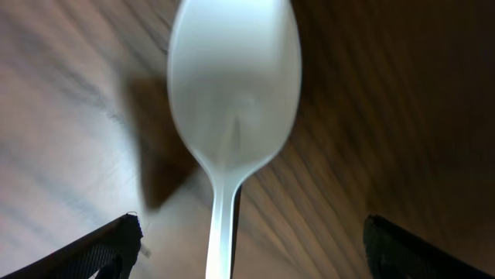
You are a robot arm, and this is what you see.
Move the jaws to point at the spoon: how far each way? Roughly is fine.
left 0 cm, up 6 cm
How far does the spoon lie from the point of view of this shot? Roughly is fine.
roughly 7 cm
